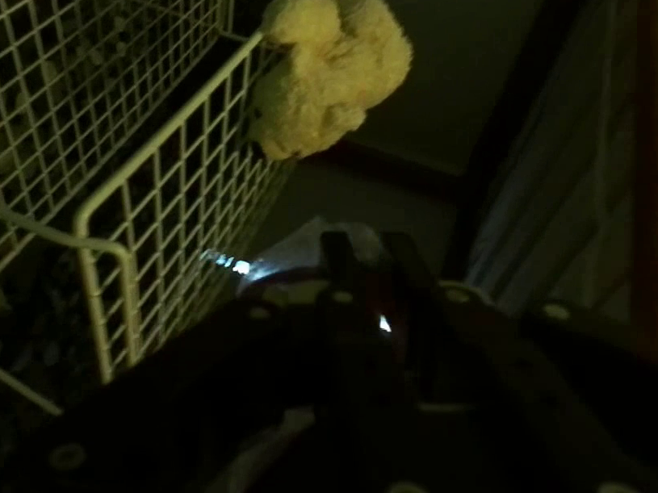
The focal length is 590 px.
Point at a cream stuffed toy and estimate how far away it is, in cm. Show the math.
Position in the image: (331, 69)
Edge pixels: (263, 16), (365, 118)
Size in pixels = √((365 − 263)² + (118 − 16)²) = 144 px
Physical size ≈ 9.5 cm
Depth = focal length × physical size ÷ size in pixels = 590 × 9.5 ÷ 144 = 38.9 cm
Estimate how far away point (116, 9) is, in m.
0.576
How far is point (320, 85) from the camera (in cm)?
39.0
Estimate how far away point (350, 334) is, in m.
0.105
